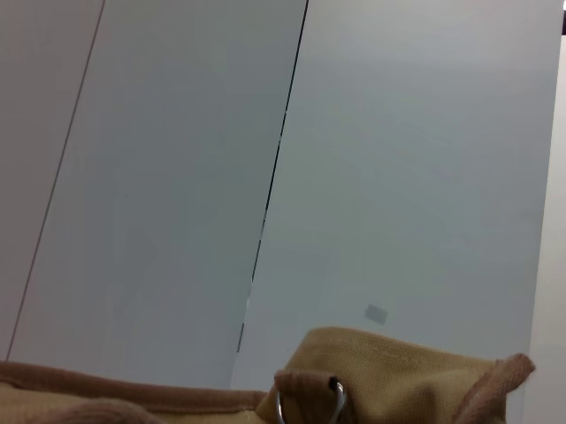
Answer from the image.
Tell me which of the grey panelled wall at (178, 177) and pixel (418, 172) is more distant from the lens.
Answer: pixel (418, 172)
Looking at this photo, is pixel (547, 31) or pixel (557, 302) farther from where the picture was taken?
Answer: pixel (557, 302)
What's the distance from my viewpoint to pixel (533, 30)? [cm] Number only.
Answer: 84
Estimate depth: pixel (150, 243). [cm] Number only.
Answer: 62
